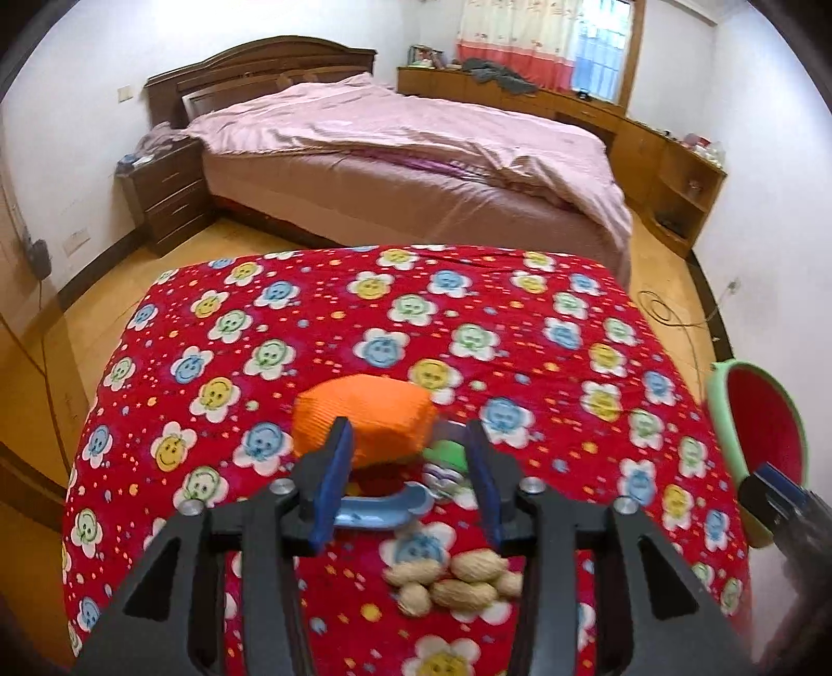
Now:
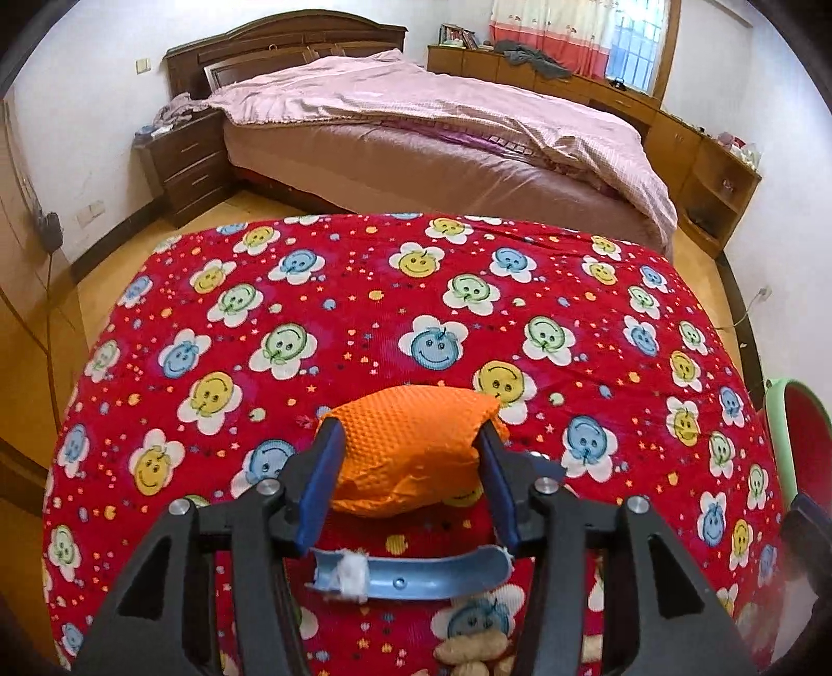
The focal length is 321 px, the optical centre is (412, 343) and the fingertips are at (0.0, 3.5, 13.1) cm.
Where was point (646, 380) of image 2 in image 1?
[564, 369]
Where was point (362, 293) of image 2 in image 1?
[328, 313]
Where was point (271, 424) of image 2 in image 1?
[263, 411]
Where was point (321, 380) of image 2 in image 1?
[298, 379]
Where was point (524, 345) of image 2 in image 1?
[452, 346]
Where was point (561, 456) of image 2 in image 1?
[480, 427]
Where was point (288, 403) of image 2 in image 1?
[275, 396]
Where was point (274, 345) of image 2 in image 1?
[262, 355]
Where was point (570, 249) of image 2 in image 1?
[503, 266]
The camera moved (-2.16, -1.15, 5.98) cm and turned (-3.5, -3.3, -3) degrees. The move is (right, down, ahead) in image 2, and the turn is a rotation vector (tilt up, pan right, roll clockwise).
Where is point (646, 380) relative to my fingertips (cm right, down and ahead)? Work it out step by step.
In image 1: (564, 369)
Lens distortion: too large to triangulate
Depth by eye ≈ 17.3 cm
Right of the camera ≈ 15.8 cm
Down from the camera ≈ 2.5 cm
From the fingertips = (right, down, depth) - fingertips = (15.8, 2.5, 17.3) - (0.0, 3.5, 13.1) = (15.8, -1.0, 4.2) cm
Would the fingertips close on that exact spot? no
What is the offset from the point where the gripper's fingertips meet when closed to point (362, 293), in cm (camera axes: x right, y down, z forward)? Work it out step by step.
In image 1: (328, 313)
Lens distortion: too large to triangulate
Depth by eye ≈ 20.4 cm
Right of the camera = (x - centre x) · depth / focal length = (362 - 412) · 20.4 / 321 = -3.2 cm
Down from the camera = (y - centre y) · depth / focal length = (293 - 343) · 20.4 / 321 = -3.2 cm
From the fingertips = (right, down, depth) - fingertips = (-3.2, -3.2, 20.4) - (0.0, 3.5, 13.1) = (-3.2, -6.7, 7.3) cm
Would the fingertips close on that exact spot? no
